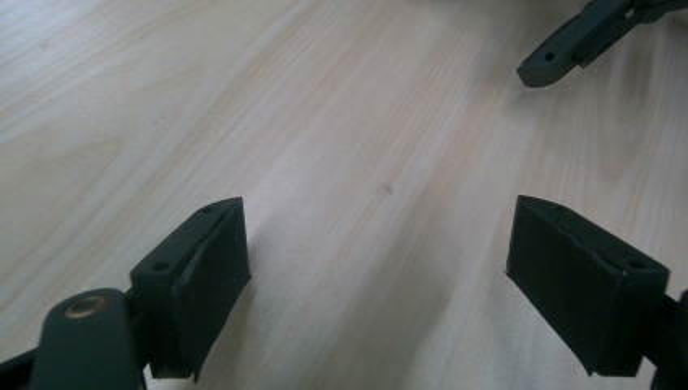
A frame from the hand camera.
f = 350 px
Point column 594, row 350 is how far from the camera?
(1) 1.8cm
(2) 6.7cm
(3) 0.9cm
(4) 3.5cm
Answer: 2
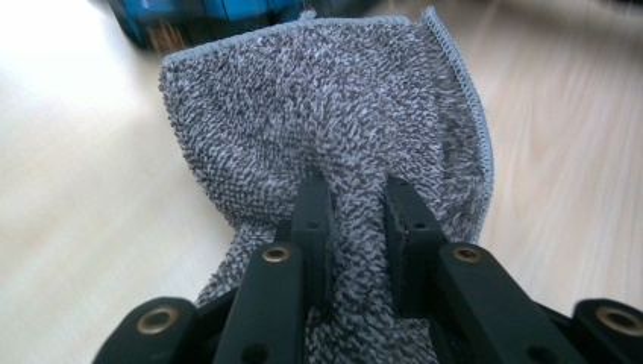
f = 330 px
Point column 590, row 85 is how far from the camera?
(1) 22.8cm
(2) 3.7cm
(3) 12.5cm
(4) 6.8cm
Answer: 1
